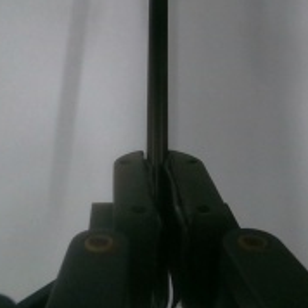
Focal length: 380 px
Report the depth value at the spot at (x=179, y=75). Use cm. 16.1 cm.
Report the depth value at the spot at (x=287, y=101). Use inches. 6.6 in.
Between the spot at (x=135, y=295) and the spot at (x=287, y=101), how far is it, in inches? 4.7 in.
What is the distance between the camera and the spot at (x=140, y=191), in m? 0.090 m.
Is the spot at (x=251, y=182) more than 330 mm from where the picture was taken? No.
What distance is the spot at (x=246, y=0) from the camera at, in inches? 6.9 in.
